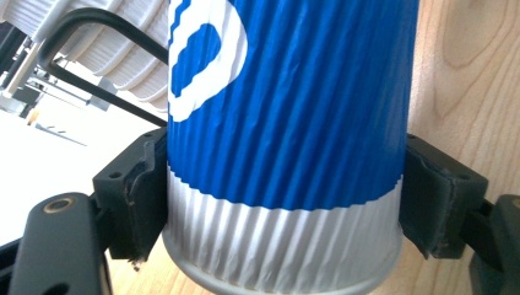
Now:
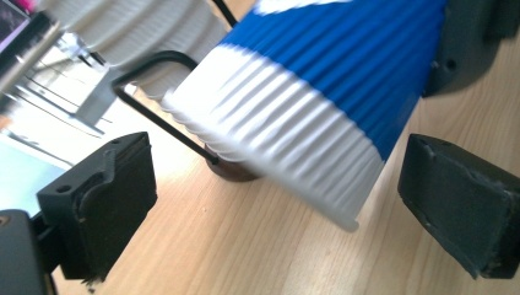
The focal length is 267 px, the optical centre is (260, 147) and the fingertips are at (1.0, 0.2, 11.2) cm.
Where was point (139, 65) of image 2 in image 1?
[55, 29]
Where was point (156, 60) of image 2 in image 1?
[74, 21]
